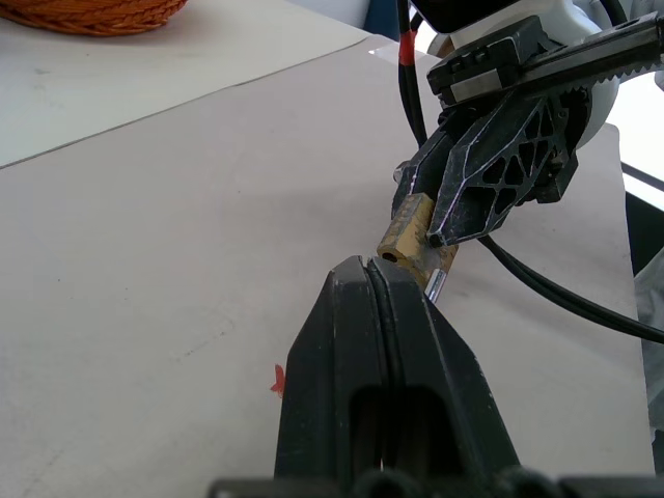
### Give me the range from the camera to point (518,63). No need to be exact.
13 centimeters

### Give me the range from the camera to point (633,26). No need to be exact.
11 centimeters

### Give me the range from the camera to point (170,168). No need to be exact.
27 centimeters

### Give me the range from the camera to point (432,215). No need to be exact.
11 centimeters

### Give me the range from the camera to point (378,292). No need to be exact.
8 centimeters

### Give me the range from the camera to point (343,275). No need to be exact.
8 centimeters

